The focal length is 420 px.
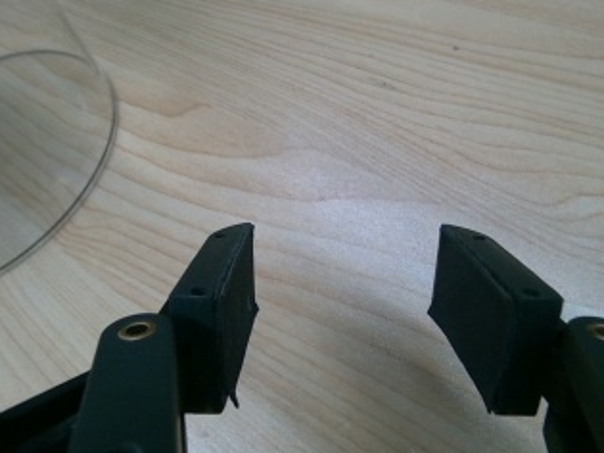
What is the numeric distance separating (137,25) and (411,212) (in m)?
0.183

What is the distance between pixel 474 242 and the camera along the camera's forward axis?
88 mm

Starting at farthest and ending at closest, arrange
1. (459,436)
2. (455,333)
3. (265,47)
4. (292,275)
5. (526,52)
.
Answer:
(265,47), (526,52), (292,275), (459,436), (455,333)

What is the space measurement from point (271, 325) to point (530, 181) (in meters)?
0.101

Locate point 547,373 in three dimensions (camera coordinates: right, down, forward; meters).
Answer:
(0.042, 0.025, 0.071)

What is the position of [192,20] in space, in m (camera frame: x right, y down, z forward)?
(-0.057, -0.108, 0.219)

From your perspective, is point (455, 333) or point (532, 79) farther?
point (532, 79)

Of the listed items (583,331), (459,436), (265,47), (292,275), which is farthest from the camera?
(265,47)

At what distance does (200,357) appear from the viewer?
72 mm

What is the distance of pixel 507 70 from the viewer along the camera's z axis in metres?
0.165

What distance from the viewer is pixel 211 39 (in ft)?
0.686

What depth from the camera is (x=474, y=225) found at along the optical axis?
139 millimetres

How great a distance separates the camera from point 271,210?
0.158 metres

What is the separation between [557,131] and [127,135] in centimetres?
17.7

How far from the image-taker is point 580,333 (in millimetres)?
64

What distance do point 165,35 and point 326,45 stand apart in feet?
0.288

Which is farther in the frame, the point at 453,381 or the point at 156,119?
the point at 156,119

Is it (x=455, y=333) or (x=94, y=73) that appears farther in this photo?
(x=94, y=73)

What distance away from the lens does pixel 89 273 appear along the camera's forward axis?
16.1cm

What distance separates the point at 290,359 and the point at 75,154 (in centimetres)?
13.8

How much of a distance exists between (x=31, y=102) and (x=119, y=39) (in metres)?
0.056

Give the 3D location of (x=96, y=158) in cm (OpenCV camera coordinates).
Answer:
(-9.1, -3.0, 18.7)

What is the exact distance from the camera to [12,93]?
0.723ft
